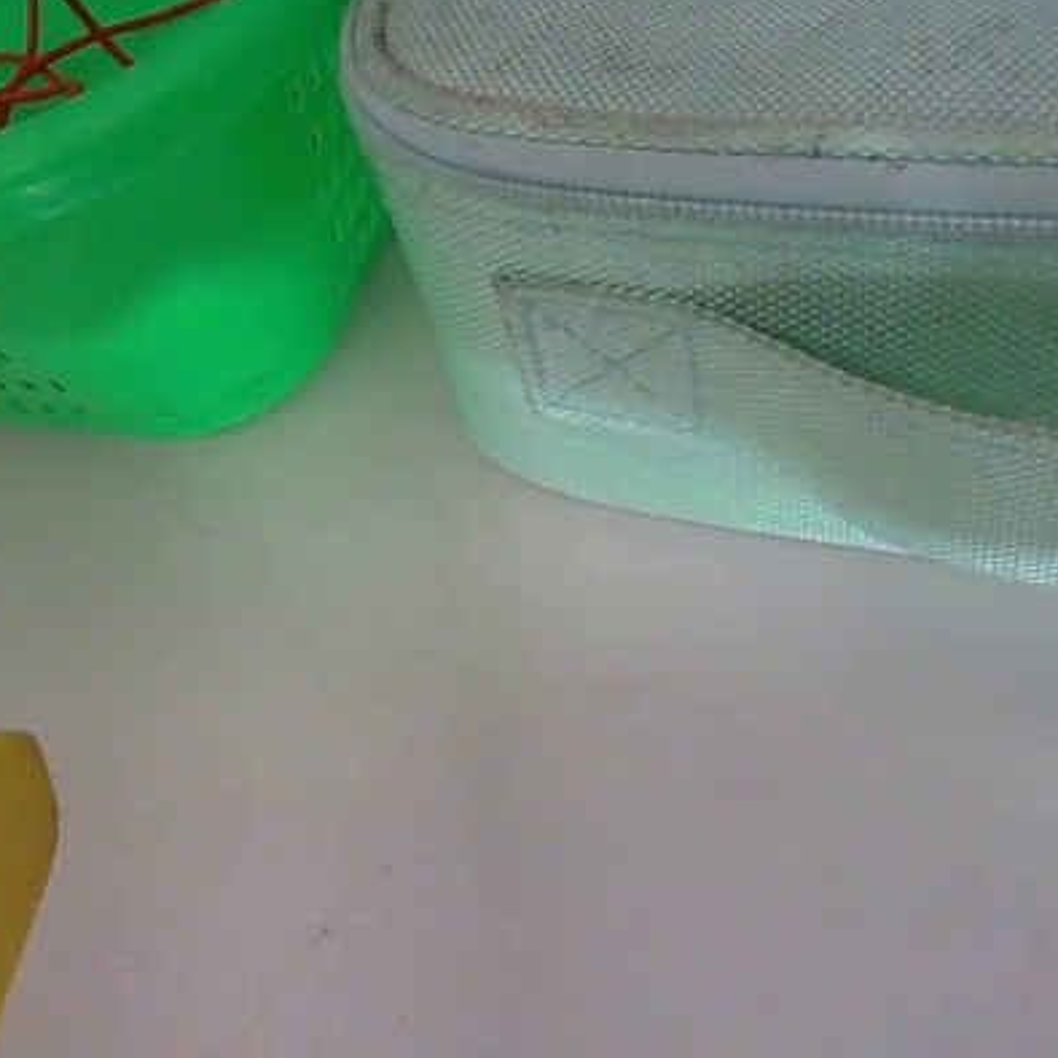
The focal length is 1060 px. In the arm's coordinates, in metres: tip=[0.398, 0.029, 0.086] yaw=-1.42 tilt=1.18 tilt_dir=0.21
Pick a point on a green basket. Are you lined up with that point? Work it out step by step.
Green basket: pixel (138, 259)
Going straight down, the gripper lands at: (650, 982)
Error right in the picture ≈ -0.069 m
Error up in the picture ≈ 0.090 m
Picture right, in the arm's axes = (cos(yaw), sin(yaw)) = (cos(-1.42), sin(-1.42)) = (0.150, -0.989)
Picture up, in the arm's axes = (-sin(yaw), cos(yaw)) = (0.989, 0.150)
Move = error right × picture right + error up × picture up = -0.069 × (0.150, -0.989) + 0.090 × (0.989, 0.150) = (0.079, 0.082) m
Goal = tip + move = (0.398, 0.029) + (0.079, 0.082) = (0.477, 0.111) m
Length of the move = √(0.079² + 0.082²) = 0.114 m
Lined up (within 0.02 m)? 0.114 ≥ 0.02, so no
